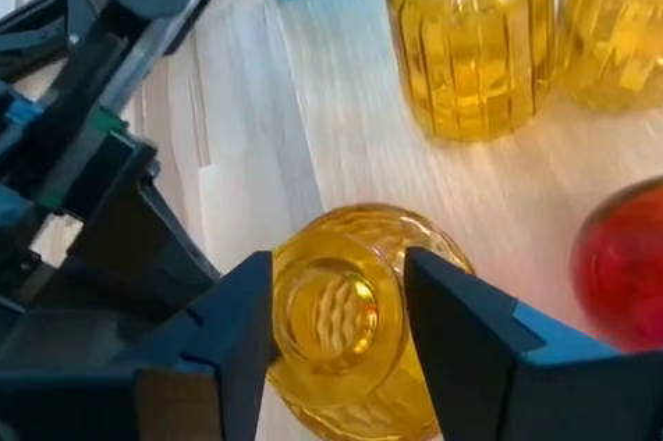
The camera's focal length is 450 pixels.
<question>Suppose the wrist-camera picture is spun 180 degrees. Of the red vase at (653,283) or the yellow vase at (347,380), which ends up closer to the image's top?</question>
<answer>The yellow vase.</answer>
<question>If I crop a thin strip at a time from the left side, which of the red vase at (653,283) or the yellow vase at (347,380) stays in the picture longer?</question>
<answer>The red vase.</answer>
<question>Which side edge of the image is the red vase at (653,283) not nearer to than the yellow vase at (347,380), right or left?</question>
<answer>Left.</answer>
